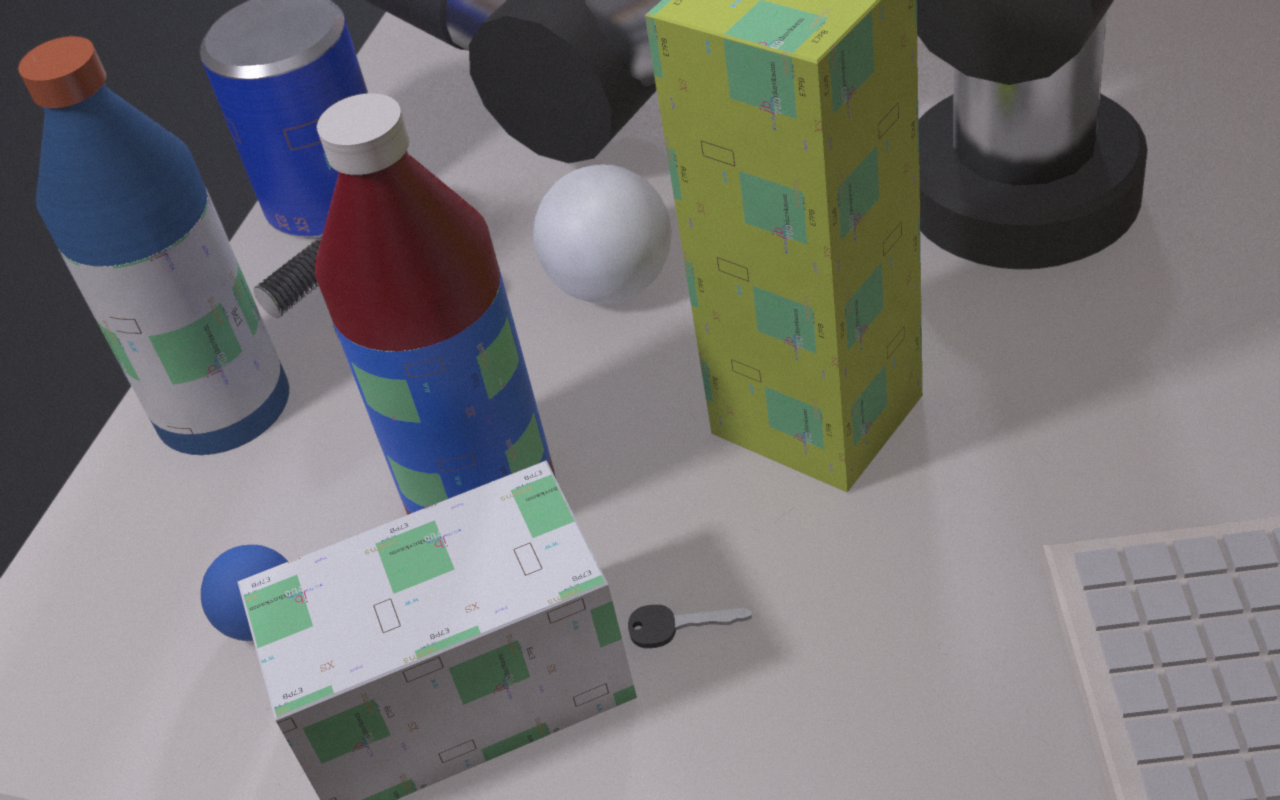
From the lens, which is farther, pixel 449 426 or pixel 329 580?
pixel 449 426

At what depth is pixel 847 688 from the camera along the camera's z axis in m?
0.598

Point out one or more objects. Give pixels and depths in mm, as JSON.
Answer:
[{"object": "box", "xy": [438, 640], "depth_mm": 548}, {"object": "bottle", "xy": [421, 313], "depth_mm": 574}]

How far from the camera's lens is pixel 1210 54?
0.840 meters

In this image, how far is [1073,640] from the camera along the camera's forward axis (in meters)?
0.584

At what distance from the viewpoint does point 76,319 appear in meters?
1.896

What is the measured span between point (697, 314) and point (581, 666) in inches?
6.11

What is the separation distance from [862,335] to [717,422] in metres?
0.096

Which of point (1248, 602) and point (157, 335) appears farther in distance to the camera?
point (157, 335)

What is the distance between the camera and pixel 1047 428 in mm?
674

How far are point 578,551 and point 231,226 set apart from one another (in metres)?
1.524

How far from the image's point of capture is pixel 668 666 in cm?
61.7

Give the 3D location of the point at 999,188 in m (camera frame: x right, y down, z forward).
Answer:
(0.169, -0.099, 0.735)

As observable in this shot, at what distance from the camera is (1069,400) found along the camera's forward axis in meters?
0.684

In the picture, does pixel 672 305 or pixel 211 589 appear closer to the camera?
pixel 211 589

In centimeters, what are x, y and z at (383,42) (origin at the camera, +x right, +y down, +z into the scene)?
(-15.8, -22.1, 96.5)

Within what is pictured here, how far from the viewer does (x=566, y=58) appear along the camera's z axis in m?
0.762

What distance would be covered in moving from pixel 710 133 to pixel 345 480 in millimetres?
254
